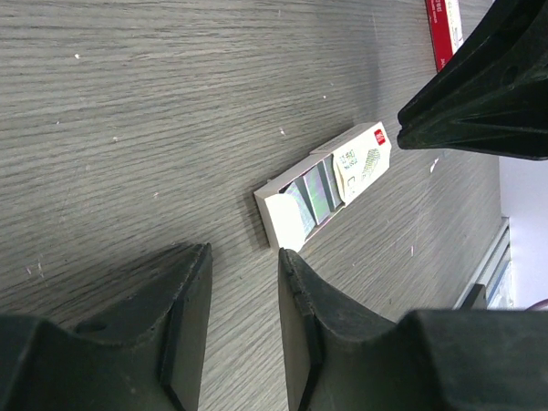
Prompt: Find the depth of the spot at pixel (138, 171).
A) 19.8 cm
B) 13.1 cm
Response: B)

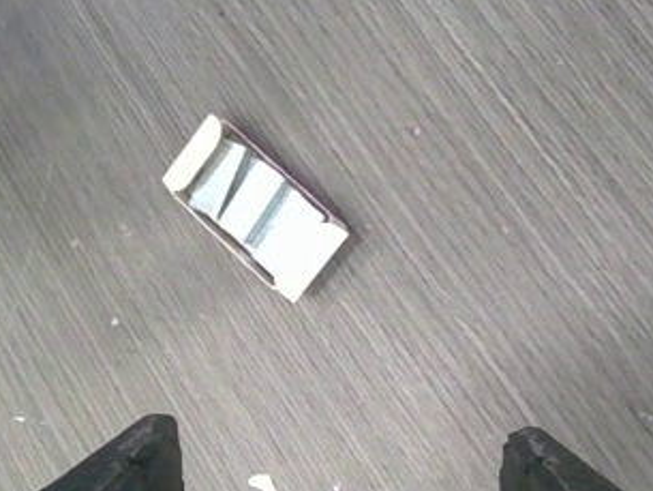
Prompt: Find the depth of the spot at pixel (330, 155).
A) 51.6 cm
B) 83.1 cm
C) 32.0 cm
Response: C)

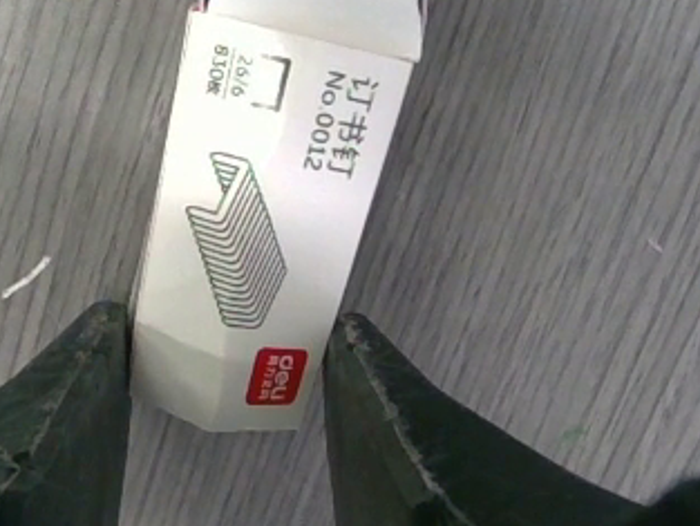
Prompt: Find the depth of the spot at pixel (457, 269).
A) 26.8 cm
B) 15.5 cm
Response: B)

